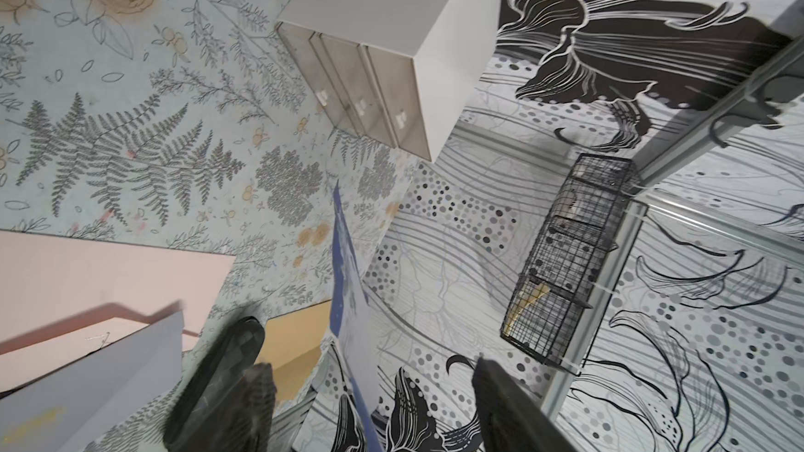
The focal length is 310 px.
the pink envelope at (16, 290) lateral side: left
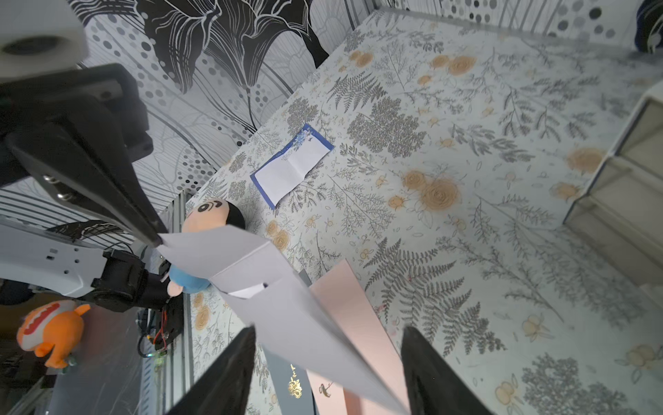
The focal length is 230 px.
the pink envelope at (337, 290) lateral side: right
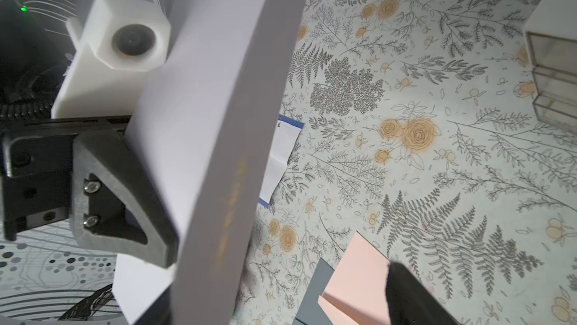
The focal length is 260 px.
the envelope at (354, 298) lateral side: right
